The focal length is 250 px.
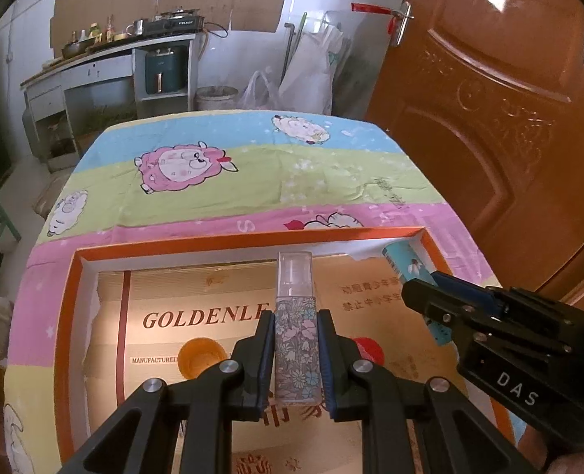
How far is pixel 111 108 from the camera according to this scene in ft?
3.98

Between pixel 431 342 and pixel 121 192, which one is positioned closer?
pixel 431 342

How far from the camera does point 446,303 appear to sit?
0.12 metres

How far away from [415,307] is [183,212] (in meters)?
0.21

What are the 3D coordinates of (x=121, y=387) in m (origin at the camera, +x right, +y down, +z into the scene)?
(-0.110, 0.093, 0.112)

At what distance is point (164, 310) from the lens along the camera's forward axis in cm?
15.5

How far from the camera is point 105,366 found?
117mm

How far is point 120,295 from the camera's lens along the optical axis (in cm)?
15.5

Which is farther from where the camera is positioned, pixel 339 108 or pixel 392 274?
pixel 339 108

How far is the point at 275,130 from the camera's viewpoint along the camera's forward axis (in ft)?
1.18

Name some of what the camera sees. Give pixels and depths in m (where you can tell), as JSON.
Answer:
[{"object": "floral bottle", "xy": [295, 331], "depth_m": 0.108}, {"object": "orange box", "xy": [75, 315]}]

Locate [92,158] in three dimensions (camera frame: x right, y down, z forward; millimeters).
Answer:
(-288, -120, 269)

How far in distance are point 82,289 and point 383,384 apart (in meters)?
0.20

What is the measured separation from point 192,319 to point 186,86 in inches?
59.46

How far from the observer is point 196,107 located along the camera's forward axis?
1343mm

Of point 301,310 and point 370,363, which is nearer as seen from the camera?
point 370,363

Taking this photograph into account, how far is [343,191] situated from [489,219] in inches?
16.91

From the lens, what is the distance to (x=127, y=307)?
15.0 centimetres
